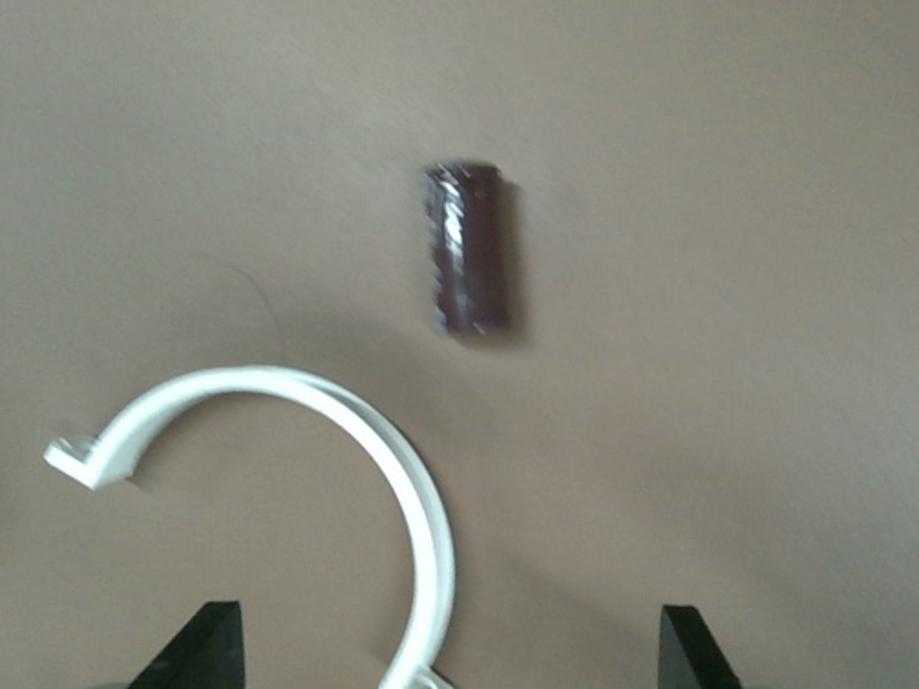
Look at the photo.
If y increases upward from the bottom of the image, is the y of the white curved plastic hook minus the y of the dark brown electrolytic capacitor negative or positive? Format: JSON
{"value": "negative"}
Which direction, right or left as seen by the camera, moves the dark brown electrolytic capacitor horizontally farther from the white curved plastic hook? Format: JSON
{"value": "right"}
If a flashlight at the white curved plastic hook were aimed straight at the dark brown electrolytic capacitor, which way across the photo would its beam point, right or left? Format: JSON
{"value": "right"}
